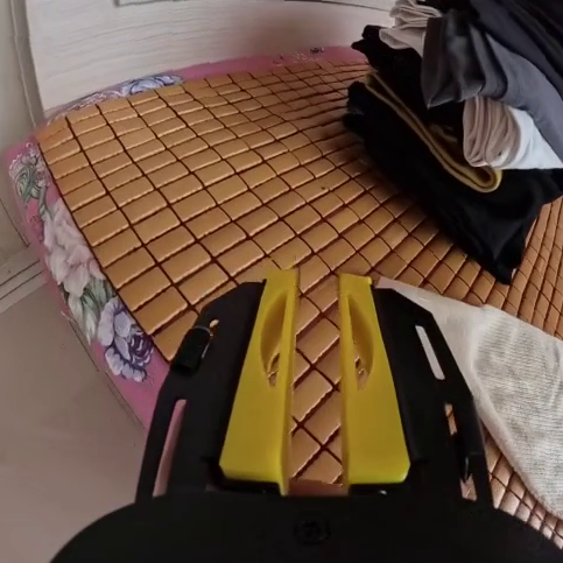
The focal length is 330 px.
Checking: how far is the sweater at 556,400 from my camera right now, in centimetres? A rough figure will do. The camera is 33 centimetres from the sweater at 556,400.
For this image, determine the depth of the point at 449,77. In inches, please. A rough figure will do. Looks like 10 inches.
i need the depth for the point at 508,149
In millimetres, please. Approximately 263 millimetres.
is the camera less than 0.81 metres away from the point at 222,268 yep
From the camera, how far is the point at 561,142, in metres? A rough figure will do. Maybe 0.28 metres.
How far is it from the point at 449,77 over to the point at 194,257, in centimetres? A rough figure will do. roughly 31 centimetres
